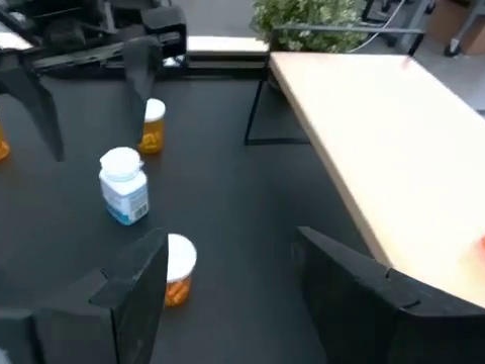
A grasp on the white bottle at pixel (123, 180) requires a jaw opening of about 5.4 centimetres.
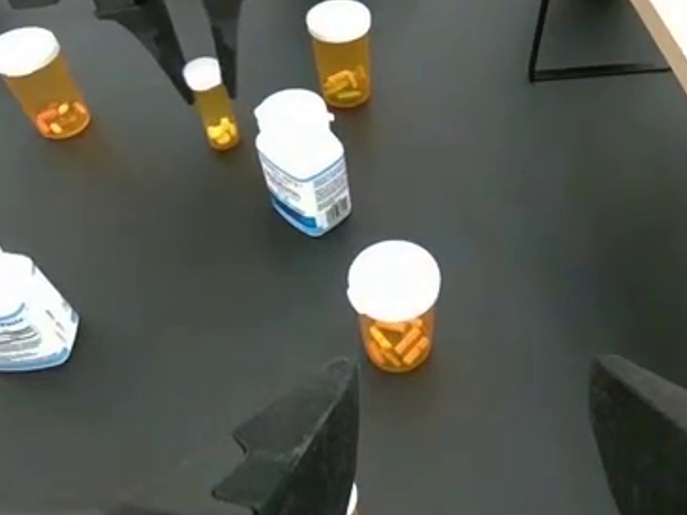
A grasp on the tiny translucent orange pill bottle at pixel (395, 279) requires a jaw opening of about 3.8 centimetres.
